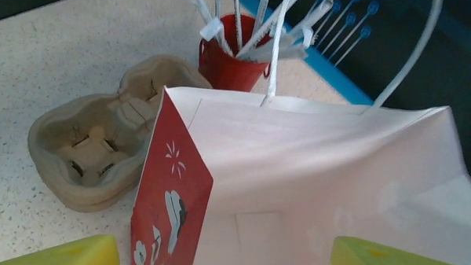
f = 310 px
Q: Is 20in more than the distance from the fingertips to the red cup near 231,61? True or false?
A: True
